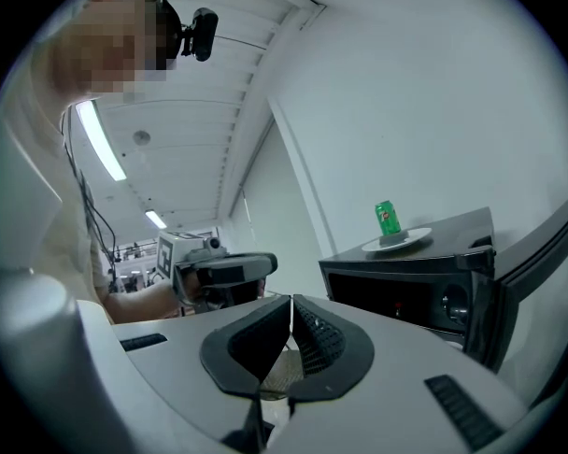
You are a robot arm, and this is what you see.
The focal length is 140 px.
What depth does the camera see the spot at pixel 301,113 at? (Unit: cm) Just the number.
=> 80.1
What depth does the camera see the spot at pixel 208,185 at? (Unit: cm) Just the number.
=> 271.6
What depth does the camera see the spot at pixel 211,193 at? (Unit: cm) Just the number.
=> 304.1
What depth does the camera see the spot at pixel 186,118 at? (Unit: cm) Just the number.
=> 126.3
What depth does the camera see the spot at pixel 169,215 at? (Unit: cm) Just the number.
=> 305.2
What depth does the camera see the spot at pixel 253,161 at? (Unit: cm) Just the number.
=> 198.2
